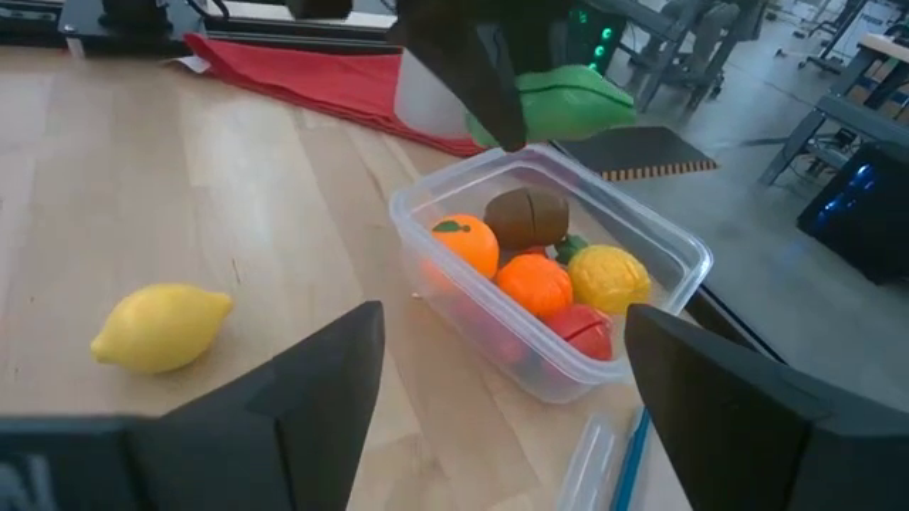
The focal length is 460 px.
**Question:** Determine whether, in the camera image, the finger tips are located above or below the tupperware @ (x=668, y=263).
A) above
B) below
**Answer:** B)

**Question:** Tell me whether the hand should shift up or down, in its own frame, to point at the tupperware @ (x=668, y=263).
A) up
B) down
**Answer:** B)

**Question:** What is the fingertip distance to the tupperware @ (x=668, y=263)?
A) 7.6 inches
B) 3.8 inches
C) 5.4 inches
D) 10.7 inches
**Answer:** D)

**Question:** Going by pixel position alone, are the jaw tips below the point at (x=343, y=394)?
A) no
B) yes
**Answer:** A)

